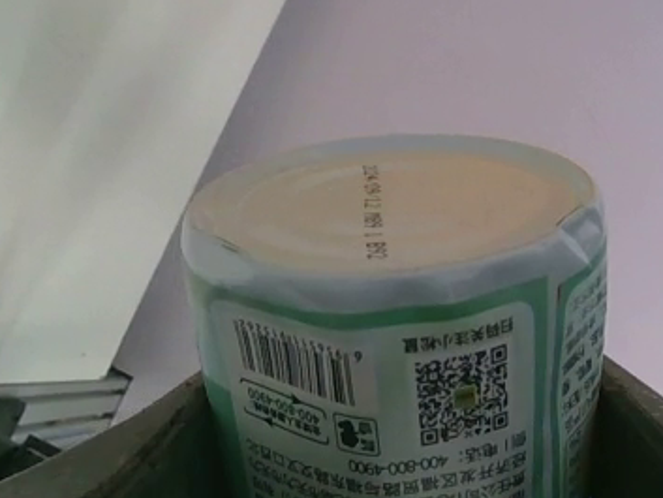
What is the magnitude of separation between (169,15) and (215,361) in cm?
60.3

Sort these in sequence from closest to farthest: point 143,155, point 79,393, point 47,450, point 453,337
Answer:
1. point 453,337
2. point 47,450
3. point 143,155
4. point 79,393

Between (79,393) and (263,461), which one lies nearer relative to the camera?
(263,461)

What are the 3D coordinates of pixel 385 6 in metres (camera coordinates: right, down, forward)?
(0.068, -0.295, 0.901)

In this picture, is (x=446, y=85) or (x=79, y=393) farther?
(x=446, y=85)

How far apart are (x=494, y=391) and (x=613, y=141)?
0.814 metres

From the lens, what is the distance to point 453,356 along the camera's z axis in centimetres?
9.0

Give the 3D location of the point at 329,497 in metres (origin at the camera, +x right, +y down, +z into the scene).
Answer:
(0.000, 0.035, 0.103)

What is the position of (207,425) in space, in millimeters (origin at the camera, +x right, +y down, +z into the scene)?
(-19, 27, 115)

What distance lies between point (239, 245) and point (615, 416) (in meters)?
0.062

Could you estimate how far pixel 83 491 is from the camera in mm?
83

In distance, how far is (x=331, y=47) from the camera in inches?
35.57

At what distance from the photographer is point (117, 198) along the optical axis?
70.1 centimetres

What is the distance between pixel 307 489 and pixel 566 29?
86.3 centimetres

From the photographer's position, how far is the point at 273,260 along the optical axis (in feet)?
0.307

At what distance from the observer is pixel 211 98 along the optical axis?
796 mm

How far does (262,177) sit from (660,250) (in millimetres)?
784

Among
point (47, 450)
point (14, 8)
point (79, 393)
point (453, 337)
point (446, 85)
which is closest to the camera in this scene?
point (453, 337)

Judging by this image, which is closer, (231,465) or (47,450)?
(231,465)

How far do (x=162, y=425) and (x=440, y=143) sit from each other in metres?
0.070

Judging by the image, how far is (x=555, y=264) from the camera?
92mm

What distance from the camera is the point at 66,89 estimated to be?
1.866 feet

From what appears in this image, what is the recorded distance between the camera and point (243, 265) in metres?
0.095
